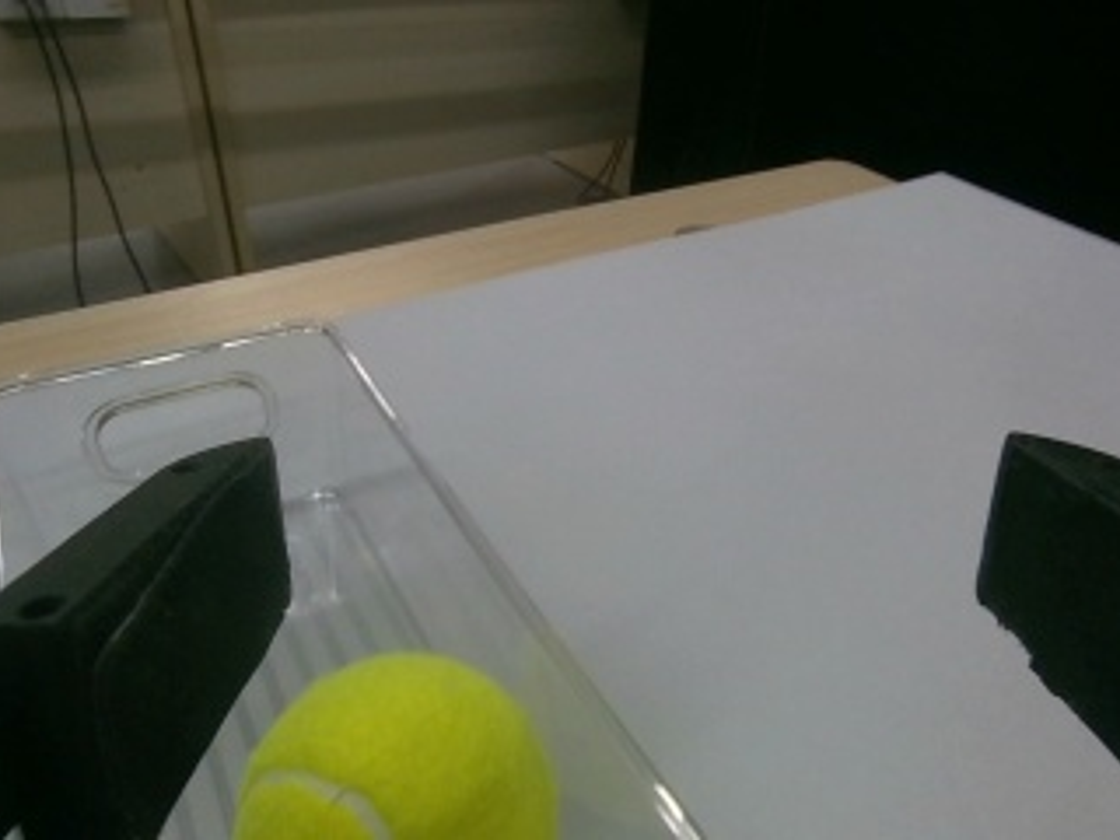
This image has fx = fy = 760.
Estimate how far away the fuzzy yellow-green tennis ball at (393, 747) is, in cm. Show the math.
True span ≈ 5.7 cm
Opposite edges: (257, 747), (540, 747)
Apparent span = 540 - 257 = 283 px
Distance from the camera = focal length · true span / apparent span = 760 · 5.7 / 283 = 15.3 cm
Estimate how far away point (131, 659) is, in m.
0.063
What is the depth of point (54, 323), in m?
0.400
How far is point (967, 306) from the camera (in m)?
0.455
